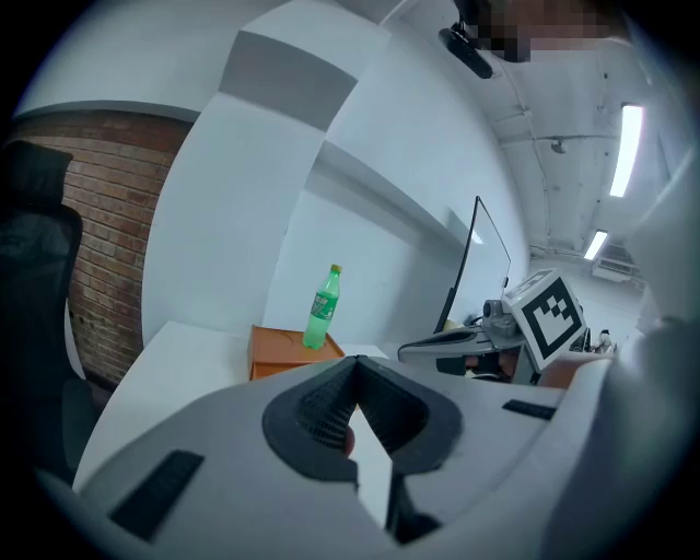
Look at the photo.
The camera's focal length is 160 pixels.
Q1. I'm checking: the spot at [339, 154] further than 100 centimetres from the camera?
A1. no

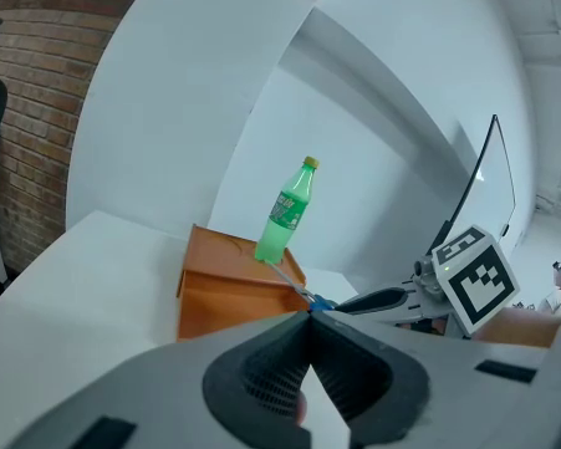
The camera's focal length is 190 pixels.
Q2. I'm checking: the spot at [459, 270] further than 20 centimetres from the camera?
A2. no

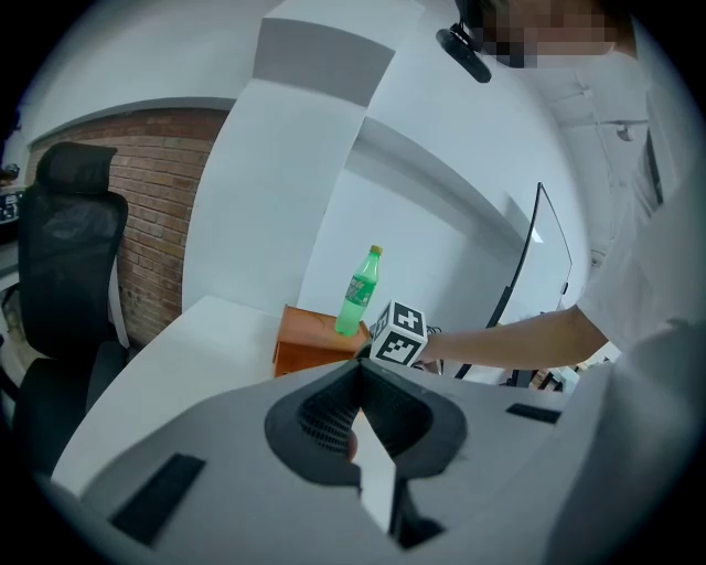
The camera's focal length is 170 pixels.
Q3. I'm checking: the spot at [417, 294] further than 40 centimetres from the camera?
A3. yes

